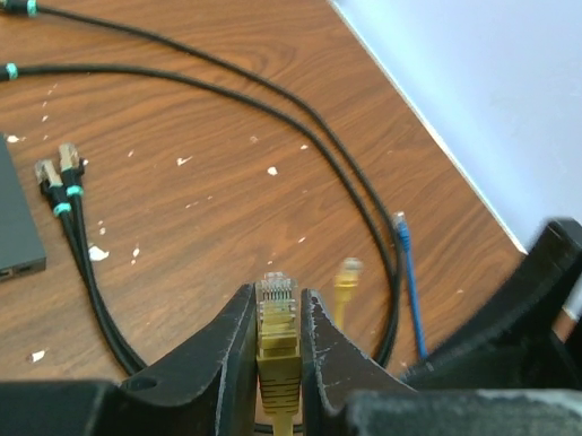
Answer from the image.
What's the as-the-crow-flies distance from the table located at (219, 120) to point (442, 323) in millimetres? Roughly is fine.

About 313 mm

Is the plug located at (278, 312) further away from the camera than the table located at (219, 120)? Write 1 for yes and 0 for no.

0

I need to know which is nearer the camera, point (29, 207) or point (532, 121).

Point (29, 207)

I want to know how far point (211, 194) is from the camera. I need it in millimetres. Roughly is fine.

About 402 mm

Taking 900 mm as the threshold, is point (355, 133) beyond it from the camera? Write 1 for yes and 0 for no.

0

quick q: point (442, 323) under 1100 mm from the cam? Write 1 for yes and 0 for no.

1

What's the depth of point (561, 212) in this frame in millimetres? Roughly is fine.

About 591 mm

